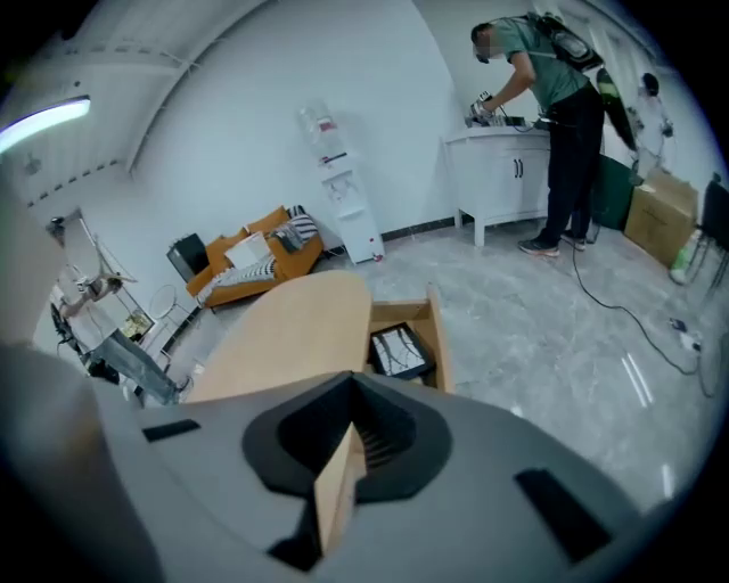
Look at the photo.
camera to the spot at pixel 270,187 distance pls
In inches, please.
~55.0 inches.
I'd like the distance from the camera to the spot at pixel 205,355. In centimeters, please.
~128.3 centimeters.
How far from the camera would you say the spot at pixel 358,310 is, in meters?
~0.383 meters.
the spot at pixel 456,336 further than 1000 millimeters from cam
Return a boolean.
False
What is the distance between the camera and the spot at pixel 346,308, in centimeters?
~40.1 centimeters.
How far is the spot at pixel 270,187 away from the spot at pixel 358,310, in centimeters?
~166.8 centimeters.
